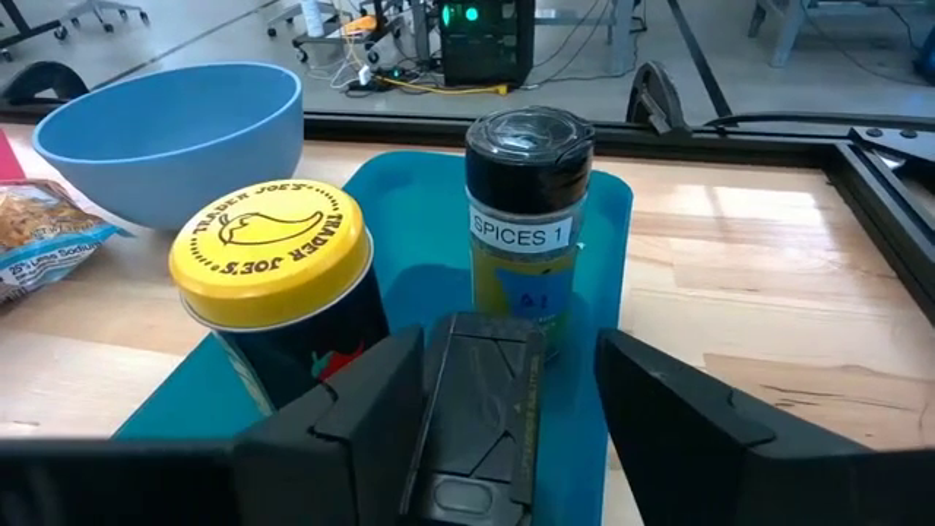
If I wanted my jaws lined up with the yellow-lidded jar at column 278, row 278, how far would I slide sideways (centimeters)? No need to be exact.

I'd say 5 cm to the left.

